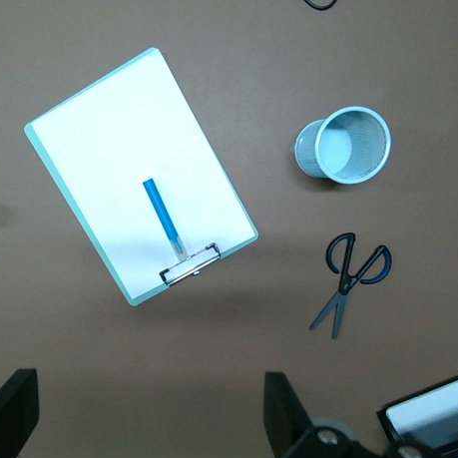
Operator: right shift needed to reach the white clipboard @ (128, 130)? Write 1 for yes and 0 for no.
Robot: 0
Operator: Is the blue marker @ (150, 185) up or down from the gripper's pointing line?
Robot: up
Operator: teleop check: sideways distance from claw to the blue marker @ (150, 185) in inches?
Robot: 1.1 in left
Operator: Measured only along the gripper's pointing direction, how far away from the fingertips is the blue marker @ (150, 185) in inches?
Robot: 15.8 in
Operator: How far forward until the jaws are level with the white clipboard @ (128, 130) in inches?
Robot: 16.2 in
